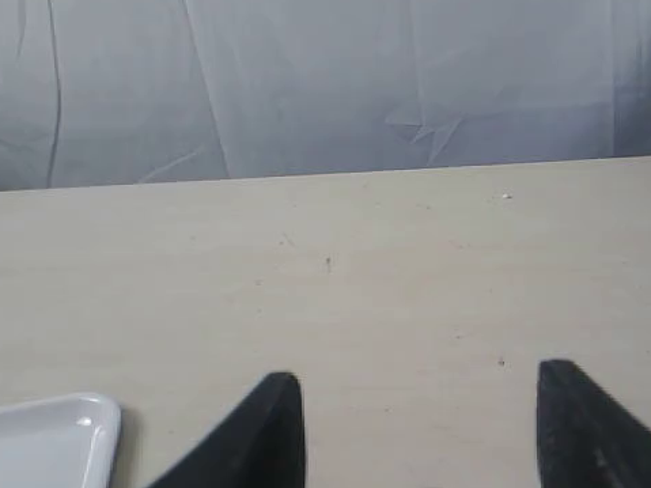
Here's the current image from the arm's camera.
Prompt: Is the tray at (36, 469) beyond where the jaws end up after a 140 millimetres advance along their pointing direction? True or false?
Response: True

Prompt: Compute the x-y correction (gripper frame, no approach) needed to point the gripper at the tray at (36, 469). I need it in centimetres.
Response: left by 20.1, then down by 17.0

